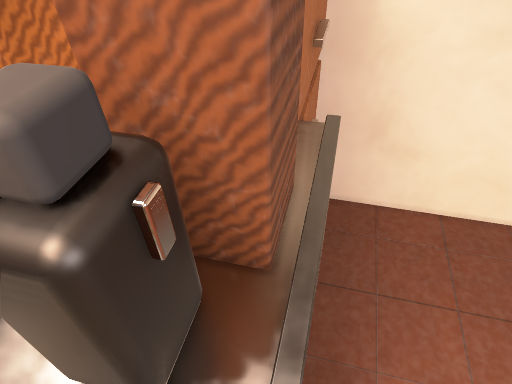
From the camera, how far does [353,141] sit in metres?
2.105

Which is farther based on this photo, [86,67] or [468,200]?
[468,200]

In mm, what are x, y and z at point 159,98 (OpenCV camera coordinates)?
(-144, -140, 501)

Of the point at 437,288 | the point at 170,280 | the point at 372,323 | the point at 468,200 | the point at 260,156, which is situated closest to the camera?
the point at 170,280

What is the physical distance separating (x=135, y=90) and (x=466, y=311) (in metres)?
1.990

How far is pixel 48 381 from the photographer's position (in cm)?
57.2

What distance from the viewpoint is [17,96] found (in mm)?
281

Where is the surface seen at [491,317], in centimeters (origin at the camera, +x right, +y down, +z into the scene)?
(123.4, 65.7, 175.7)

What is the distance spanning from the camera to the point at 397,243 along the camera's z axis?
2136 mm

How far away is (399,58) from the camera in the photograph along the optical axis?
5.650 feet

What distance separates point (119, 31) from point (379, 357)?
1.741m

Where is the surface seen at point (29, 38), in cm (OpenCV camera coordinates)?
(-69.2, -46.9, 102.5)

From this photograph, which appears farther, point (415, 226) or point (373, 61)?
point (415, 226)

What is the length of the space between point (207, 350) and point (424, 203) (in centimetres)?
209.1

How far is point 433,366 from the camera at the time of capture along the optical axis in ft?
5.211

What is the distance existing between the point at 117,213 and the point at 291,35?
389 millimetres

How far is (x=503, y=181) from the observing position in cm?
202.5

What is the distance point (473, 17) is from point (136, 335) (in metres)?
1.867

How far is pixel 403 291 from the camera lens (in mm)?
1884

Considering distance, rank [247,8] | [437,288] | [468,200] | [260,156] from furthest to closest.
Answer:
[468,200] → [437,288] → [260,156] → [247,8]

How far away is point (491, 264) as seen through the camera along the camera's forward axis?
1.999 meters

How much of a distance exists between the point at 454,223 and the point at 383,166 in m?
0.634

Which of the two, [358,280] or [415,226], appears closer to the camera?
[358,280]
